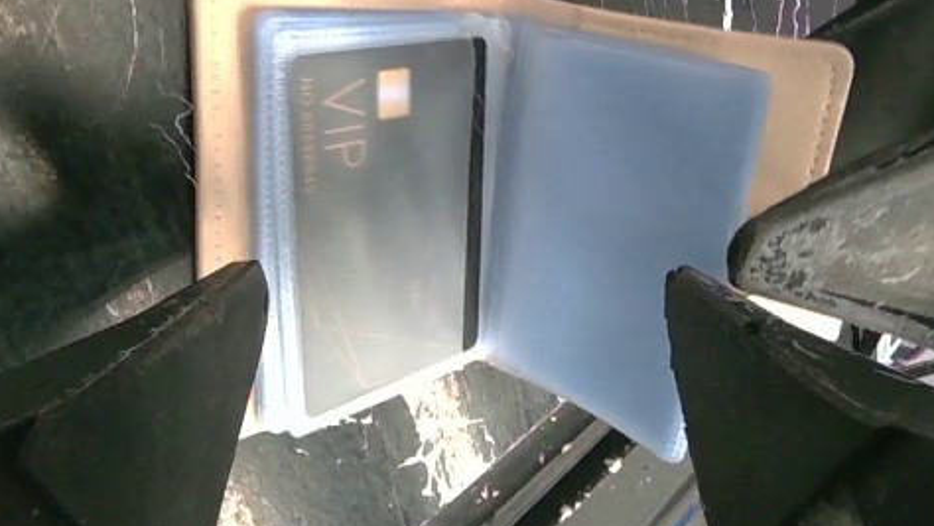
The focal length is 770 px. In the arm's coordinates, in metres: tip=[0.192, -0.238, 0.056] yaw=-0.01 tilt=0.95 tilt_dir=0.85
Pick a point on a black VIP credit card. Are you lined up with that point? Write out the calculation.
Black VIP credit card: at (385, 119)
Spot straight below the gripper: (341, 235)
Error right in the picture ≈ 0.012 m
Error up in the picture ≈ 0.026 m
Picture right, in the arm's axes = (cos(yaw), sin(yaw)) = (cos(-0.01), sin(-0.01)) = (1.000, -0.010)
Picture up, in the arm's axes = (-sin(yaw), cos(yaw)) = (0.010, 1.000)
Move = error right × picture right + error up × picture up = 0.012 × (1.000, -0.010) + 0.026 × (0.010, 1.000) = (0.012, 0.026) m
Target = tip + move = (0.192, -0.238) + (0.012, 0.026) = (0.204, -0.212) m
Distance to move = √(0.012² + 0.026²) = 0.029 m
Lined up (within 0.02 m)? 0.029 ≥ 0.02, so no
